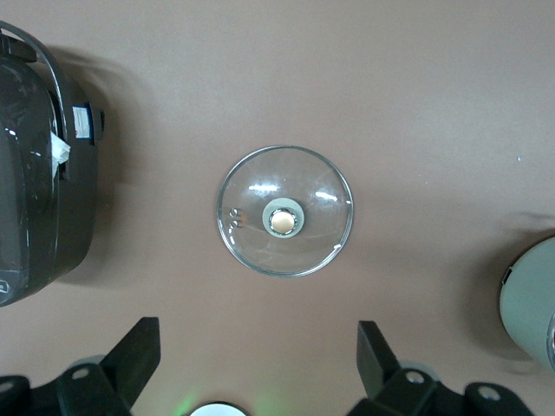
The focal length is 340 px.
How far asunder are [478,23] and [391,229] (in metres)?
0.358

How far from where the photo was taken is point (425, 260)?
617mm

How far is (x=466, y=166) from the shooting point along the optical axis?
0.578 metres

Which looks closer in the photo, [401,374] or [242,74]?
[401,374]

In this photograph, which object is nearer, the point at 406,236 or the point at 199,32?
the point at 199,32

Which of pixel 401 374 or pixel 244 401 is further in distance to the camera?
pixel 244 401

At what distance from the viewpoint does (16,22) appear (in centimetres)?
54.6

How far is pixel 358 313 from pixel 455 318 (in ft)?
0.612

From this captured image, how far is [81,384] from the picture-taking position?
0.099 metres

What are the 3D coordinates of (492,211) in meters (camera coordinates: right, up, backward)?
(0.377, 0.000, -0.594)

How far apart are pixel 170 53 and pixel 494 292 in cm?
72.0

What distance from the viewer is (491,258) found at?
0.613m

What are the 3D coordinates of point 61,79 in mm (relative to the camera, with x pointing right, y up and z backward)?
(-290, 176, -441)

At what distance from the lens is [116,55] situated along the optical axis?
0.554m

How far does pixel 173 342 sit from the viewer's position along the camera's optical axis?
67.1 cm

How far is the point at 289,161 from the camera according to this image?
58.5 cm

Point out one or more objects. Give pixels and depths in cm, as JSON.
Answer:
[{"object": "pot", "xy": [531, 299], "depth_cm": 53.6}]

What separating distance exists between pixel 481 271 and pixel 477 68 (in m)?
0.358
